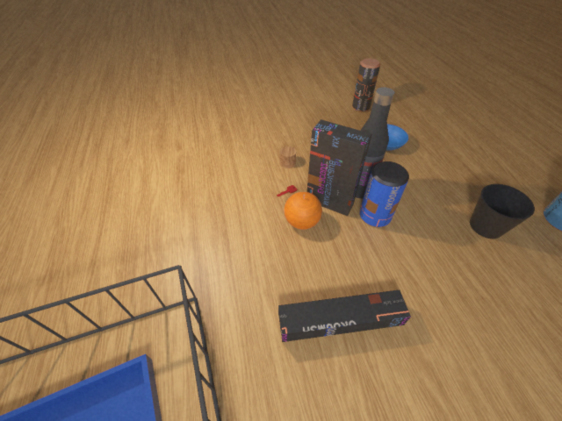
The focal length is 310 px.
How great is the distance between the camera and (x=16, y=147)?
793 millimetres

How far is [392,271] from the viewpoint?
550mm

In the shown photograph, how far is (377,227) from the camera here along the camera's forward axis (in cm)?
61.5

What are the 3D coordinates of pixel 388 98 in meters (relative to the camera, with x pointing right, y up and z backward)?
(0.178, 0.186, -0.506)

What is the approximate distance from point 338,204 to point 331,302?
218 mm

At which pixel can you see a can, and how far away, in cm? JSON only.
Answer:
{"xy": [365, 84], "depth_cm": 82.8}

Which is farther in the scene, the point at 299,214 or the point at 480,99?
the point at 480,99

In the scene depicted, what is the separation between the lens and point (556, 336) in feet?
1.556

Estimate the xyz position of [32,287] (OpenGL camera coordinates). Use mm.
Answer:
(-434, -134, -534)

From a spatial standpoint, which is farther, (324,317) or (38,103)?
(38,103)

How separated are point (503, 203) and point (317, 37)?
3.323ft

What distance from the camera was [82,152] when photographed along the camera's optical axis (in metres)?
0.779

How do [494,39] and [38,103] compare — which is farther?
[494,39]

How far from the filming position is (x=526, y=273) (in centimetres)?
54.6

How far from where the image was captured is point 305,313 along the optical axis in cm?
46.3

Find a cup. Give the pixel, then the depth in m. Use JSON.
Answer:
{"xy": [502, 203], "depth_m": 0.601}

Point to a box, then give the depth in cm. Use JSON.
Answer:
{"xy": [342, 315], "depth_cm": 46.1}

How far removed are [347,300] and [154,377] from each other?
0.304 meters

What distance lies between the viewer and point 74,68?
109.0 centimetres

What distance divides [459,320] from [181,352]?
17.37 inches
